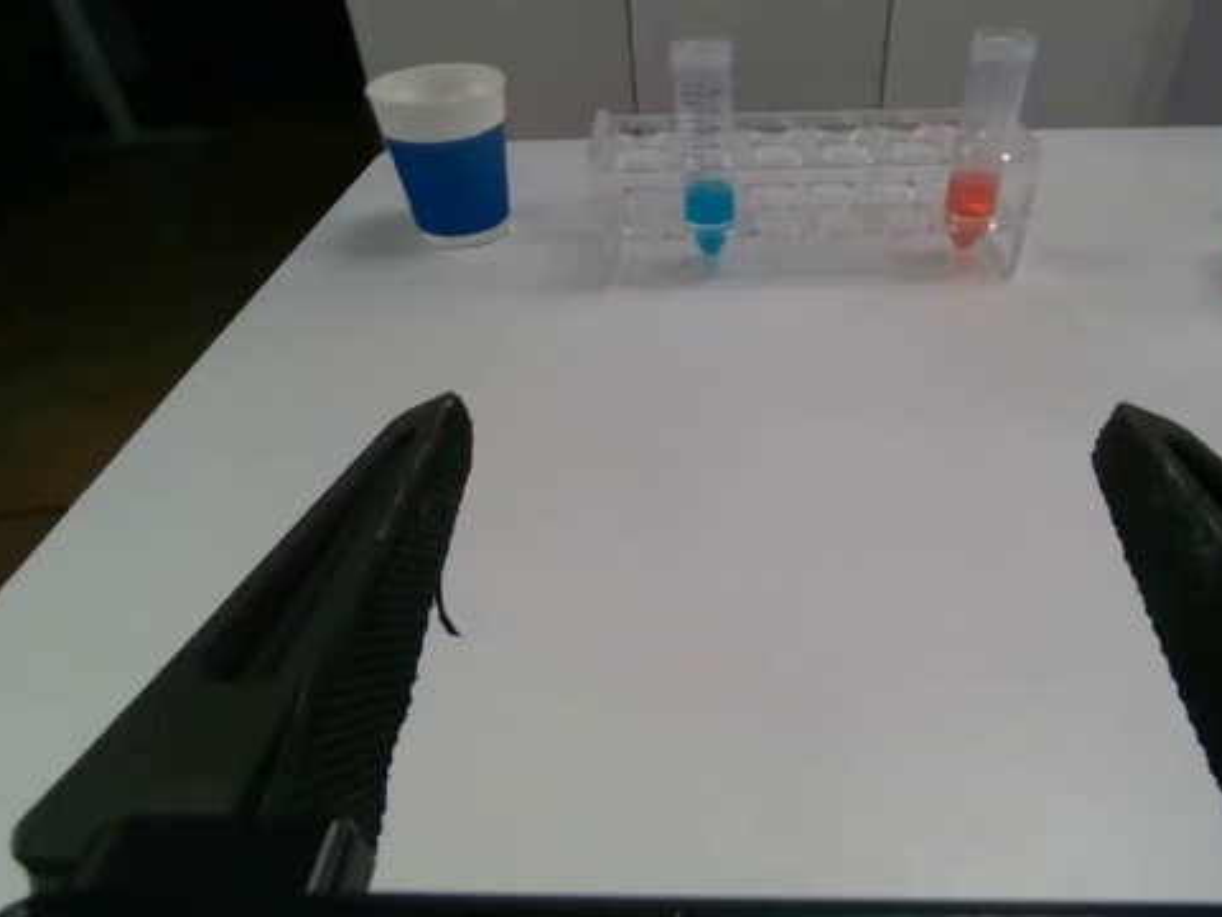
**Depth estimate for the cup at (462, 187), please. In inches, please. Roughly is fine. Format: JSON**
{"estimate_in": 19}

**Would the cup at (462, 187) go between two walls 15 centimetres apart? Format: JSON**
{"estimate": true}

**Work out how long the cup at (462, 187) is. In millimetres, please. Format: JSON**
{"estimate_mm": 108}

